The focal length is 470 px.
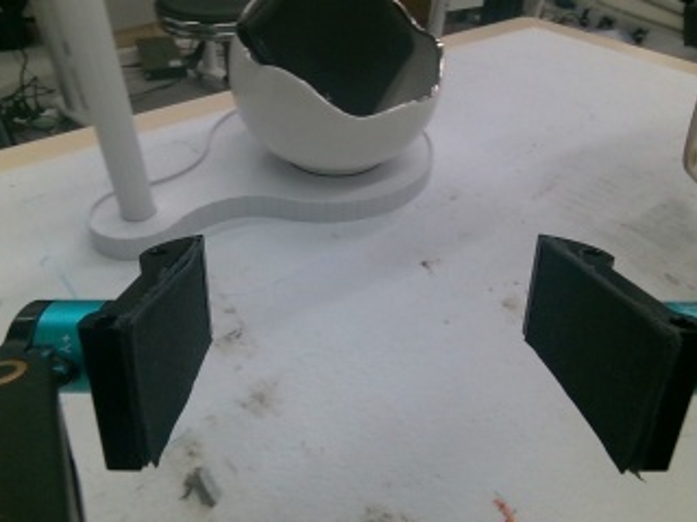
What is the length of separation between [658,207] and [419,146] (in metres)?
0.175

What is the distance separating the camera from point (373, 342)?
9.23 inches

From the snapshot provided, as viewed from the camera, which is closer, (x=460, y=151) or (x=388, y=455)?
(x=388, y=455)

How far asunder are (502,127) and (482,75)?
12.2 centimetres

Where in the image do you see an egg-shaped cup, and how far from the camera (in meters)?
(334,120), 0.262 meters

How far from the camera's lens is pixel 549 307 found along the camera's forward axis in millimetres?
102

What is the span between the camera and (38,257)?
26.2cm

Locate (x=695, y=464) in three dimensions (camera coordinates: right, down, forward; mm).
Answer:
(143, 84, 200)

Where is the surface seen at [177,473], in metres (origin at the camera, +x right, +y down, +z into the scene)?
(-0.067, 0.083, 0.180)

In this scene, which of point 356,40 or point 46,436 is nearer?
point 46,436

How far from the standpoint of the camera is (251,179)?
0.311 meters

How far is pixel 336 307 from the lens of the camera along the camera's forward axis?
0.250 m

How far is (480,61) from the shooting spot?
0.545 metres

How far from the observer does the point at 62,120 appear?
1624 mm

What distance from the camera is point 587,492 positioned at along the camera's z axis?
7.37 inches

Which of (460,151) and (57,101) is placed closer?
(460,151)

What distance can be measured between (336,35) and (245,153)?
0.103 meters

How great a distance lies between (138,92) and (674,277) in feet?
6.594
